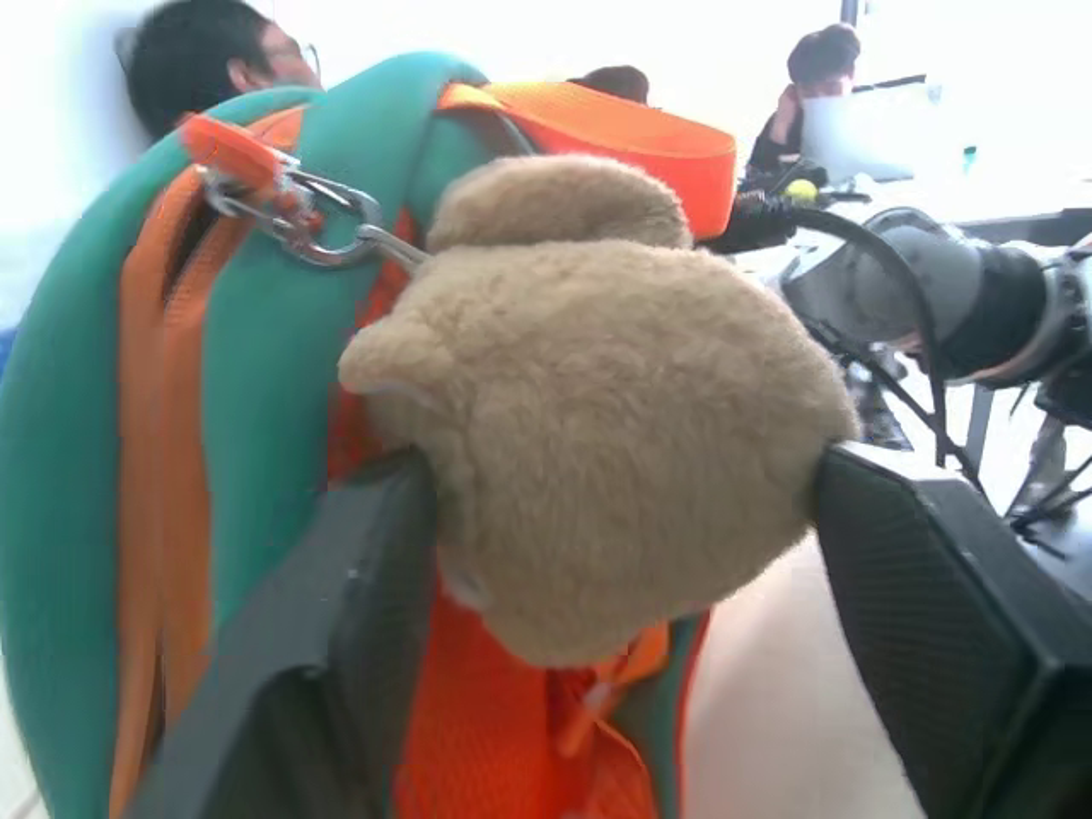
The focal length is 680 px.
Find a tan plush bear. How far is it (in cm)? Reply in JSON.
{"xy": [623, 413], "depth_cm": 8.8}
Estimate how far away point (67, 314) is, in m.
0.105
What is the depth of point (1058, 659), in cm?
5.7
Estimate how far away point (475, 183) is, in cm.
10.7
